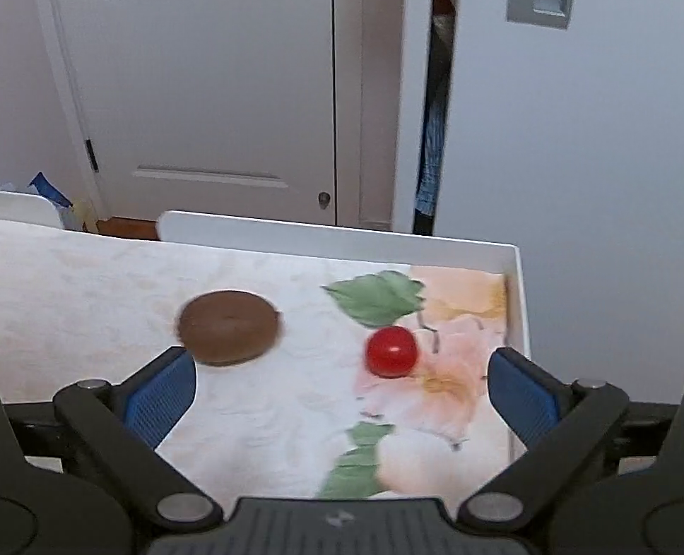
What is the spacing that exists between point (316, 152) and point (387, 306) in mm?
1057

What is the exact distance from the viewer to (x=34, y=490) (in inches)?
2.20

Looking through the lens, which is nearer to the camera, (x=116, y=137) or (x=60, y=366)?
(x=60, y=366)

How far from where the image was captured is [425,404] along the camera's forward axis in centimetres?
31.4

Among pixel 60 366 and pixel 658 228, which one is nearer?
pixel 60 366

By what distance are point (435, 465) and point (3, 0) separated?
140.8 cm

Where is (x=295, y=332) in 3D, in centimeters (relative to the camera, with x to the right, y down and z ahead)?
(-3.2, 3.7, 35.7)

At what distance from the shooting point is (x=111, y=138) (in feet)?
4.68

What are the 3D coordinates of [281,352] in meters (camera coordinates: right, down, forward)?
(-0.040, 0.050, 0.344)

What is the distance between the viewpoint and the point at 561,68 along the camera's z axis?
337 mm

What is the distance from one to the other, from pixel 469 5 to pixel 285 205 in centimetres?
121.5

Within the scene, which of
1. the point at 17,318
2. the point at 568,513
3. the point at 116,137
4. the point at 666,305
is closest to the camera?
the point at 568,513

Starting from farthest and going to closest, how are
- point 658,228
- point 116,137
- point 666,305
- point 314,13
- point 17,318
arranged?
point 116,137, point 314,13, point 666,305, point 658,228, point 17,318

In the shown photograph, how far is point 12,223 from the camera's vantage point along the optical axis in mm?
432

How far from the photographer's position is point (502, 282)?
1.219 ft

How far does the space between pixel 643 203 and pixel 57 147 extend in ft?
5.00

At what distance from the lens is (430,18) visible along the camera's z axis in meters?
0.33

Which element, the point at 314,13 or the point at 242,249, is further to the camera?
the point at 314,13

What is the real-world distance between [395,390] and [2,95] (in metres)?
1.31

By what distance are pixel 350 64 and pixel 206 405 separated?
3.405 ft

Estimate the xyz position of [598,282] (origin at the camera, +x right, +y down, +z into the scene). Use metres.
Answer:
(0.252, 0.008, 0.475)

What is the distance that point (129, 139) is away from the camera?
1.42 metres

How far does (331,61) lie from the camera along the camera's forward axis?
3.851ft
